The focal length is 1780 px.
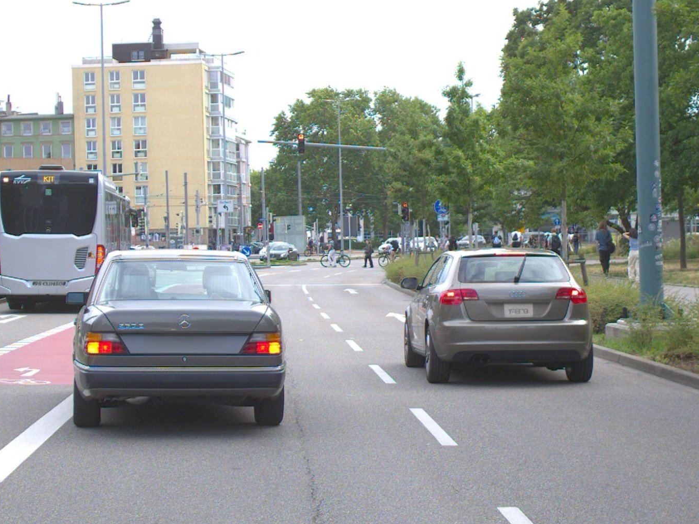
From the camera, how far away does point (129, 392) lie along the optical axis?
42.8ft

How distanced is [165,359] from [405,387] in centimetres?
569

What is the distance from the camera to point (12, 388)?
1817cm

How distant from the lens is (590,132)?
102 feet

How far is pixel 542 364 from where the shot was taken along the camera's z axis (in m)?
18.2

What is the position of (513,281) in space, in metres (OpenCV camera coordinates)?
(1.64, 0.20, 17.87)

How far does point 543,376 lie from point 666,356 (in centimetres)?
284

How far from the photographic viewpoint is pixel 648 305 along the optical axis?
26803 millimetres

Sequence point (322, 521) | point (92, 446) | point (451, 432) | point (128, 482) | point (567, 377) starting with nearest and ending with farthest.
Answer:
point (322, 521) < point (128, 482) < point (92, 446) < point (451, 432) < point (567, 377)

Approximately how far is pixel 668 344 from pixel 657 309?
467 millimetres

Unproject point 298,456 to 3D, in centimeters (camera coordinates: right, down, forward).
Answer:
(-36, 136, 1253)

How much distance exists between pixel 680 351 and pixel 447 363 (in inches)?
205

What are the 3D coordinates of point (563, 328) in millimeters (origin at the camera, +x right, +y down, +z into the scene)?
(2153, 667, 17890)

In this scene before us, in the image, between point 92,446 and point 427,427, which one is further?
point 427,427

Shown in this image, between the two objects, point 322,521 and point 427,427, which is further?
point 427,427

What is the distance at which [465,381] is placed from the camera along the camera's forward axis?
1847 cm

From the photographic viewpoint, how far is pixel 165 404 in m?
13.6

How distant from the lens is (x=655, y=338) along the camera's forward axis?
22.9m

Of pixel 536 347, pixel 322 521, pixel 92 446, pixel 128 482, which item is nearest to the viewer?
pixel 322 521

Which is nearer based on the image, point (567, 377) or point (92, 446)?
point (92, 446)

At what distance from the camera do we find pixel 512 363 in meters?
18.1

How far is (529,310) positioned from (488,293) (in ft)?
1.46

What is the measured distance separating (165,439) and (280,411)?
3.36 feet
